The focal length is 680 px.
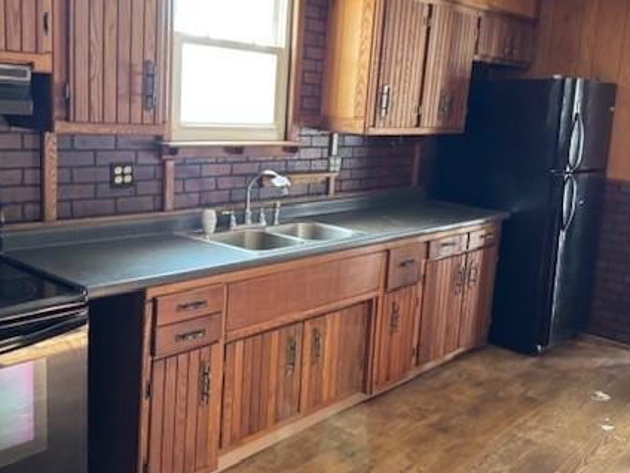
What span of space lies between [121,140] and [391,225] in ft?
4.92

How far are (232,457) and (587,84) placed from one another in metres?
3.01

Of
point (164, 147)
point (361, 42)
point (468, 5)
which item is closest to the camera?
point (164, 147)

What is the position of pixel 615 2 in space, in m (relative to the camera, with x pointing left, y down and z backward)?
(-1.95, -1.52, -4.54)

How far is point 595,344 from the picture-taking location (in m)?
4.69

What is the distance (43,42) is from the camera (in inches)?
83.5

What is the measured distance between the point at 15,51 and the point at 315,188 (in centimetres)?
197

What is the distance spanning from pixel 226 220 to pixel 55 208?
883mm

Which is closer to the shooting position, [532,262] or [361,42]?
[361,42]

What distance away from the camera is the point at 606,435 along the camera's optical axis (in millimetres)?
3358

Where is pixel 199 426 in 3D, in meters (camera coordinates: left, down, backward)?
(0.43, 0.70, -2.50)

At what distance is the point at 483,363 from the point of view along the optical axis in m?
4.14

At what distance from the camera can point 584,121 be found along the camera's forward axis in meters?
4.21

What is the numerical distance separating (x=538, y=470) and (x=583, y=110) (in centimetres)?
222

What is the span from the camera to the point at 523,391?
3783 millimetres

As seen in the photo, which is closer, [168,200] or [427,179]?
[168,200]

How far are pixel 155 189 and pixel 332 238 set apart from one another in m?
0.89

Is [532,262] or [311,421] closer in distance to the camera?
[311,421]

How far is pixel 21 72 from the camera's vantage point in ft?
6.83

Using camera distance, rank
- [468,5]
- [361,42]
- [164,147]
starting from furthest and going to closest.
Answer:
[468,5] > [361,42] > [164,147]

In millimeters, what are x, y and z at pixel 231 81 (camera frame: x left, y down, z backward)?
(394, -728, -3153)

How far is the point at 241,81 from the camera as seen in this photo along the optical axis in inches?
126

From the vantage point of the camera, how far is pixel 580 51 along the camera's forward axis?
472 cm
